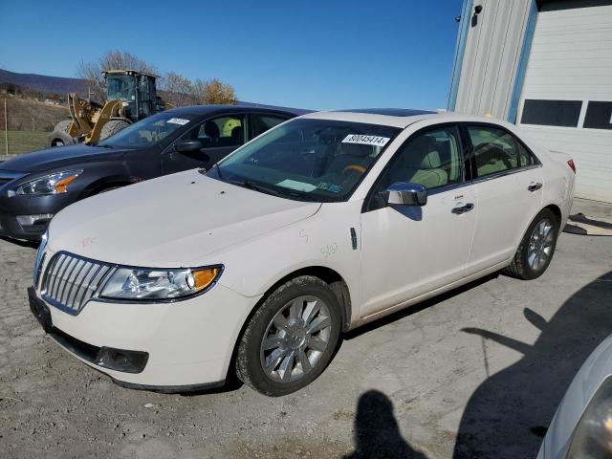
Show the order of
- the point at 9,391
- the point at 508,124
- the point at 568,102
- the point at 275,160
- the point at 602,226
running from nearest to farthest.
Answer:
the point at 9,391 → the point at 275,160 → the point at 508,124 → the point at 602,226 → the point at 568,102

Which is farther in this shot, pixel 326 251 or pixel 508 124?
pixel 508 124

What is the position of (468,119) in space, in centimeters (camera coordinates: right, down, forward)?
(135, -92, 396)

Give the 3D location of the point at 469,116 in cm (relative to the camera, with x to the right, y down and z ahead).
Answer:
(141, -97, 407)

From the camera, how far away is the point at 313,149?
3.60 meters

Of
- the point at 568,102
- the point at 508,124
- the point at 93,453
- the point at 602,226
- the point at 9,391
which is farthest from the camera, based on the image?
the point at 568,102

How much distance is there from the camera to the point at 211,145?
5785 mm

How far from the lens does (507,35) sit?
31.3 feet

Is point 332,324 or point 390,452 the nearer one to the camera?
point 390,452

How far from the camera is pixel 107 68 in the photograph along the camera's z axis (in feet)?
132

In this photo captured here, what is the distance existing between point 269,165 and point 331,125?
23.8 inches

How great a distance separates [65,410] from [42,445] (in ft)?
0.89

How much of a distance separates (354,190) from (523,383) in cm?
162

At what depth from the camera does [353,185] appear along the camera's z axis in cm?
308

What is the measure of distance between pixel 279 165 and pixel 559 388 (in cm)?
240

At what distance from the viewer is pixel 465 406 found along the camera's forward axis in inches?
108

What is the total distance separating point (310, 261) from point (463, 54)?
360 inches

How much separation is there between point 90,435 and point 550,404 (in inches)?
102

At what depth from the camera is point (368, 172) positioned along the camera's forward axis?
3123mm

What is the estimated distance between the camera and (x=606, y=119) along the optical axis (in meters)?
8.75

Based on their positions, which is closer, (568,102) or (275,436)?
(275,436)

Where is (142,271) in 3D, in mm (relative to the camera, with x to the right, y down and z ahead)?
(-815, 207, 2355)

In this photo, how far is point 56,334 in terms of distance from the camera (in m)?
2.62
